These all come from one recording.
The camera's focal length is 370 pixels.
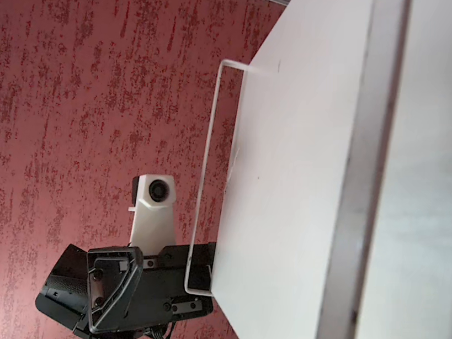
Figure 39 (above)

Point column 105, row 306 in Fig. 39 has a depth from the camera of 0.308m.
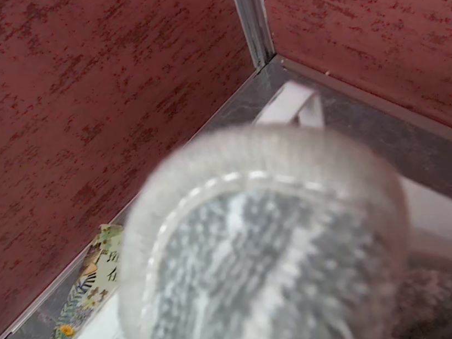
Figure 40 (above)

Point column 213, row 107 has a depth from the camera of 0.752m.
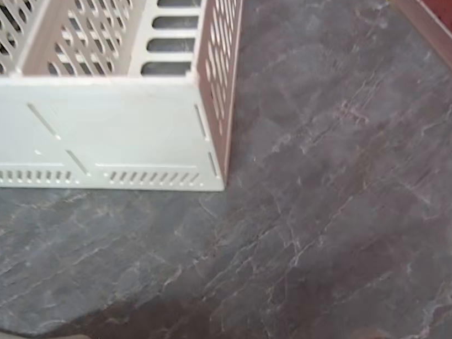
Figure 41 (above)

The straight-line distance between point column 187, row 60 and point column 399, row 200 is 0.180m.
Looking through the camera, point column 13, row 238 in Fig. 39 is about 0.722m away.
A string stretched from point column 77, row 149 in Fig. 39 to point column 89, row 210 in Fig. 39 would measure 0.111m.
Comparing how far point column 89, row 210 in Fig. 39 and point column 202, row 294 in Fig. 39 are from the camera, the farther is point column 89, row 210 in Fig. 39.
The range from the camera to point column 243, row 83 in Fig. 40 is 0.780m.
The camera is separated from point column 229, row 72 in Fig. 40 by 0.743m.
